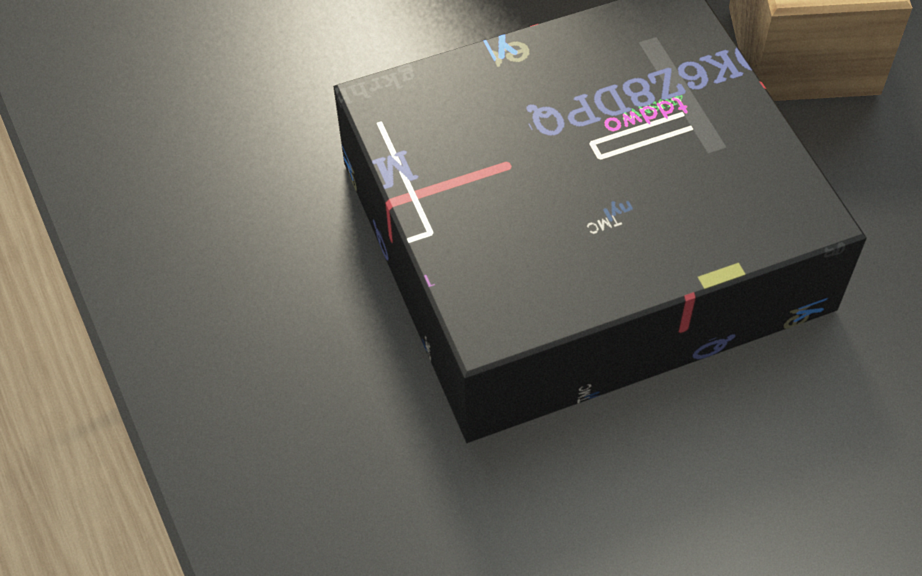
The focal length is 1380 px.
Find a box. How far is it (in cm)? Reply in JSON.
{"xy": [591, 206], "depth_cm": 27.4}
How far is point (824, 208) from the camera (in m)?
0.27
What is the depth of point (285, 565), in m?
0.26
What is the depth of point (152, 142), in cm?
32.2
